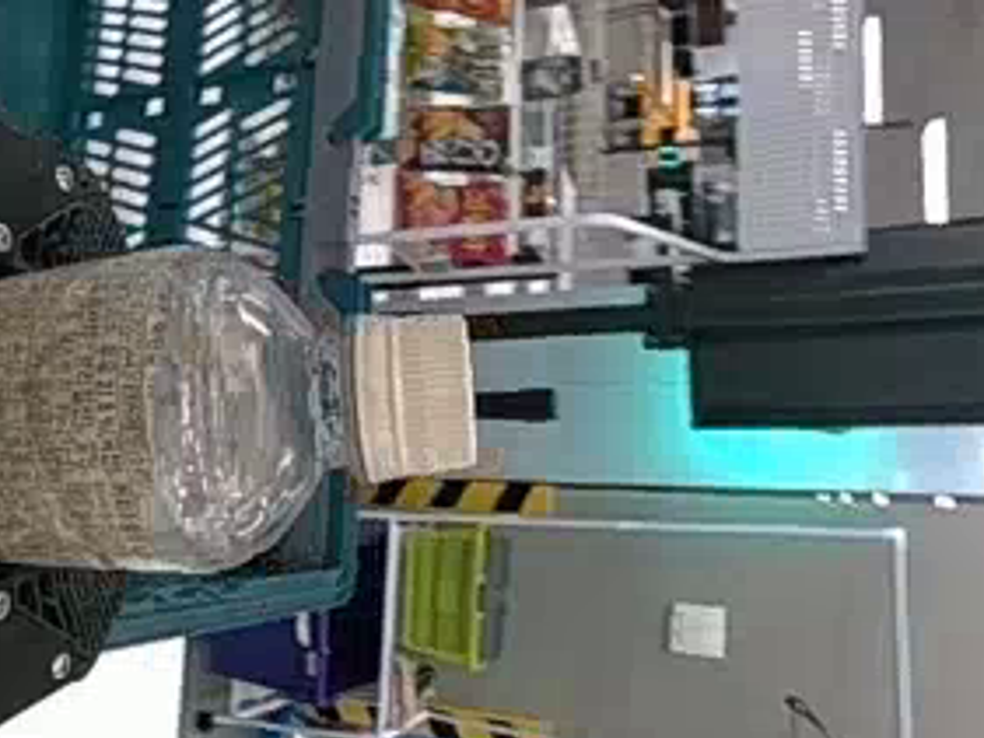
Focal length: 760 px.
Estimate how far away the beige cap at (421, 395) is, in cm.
14.9
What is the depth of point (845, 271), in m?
1.25
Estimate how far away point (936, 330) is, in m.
1.17
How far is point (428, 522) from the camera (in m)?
2.02
